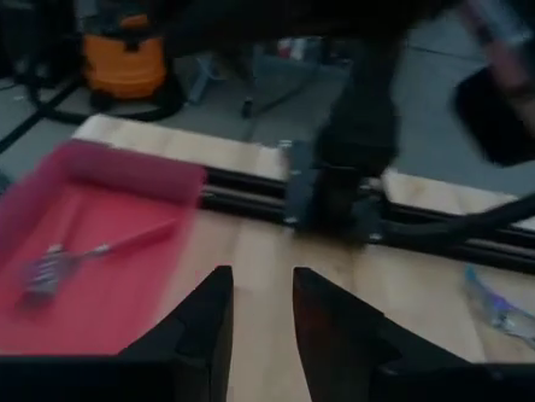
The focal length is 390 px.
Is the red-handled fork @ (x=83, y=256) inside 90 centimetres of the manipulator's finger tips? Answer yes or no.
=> yes
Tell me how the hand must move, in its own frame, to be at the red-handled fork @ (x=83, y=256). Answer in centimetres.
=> left by 17.6 centimetres; down by 12.4 centimetres; forward by 28.6 centimetres
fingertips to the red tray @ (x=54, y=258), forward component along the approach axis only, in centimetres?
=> about 27.3 centimetres
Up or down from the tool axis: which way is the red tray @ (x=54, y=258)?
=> down
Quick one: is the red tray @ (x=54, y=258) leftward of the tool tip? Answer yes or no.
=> yes
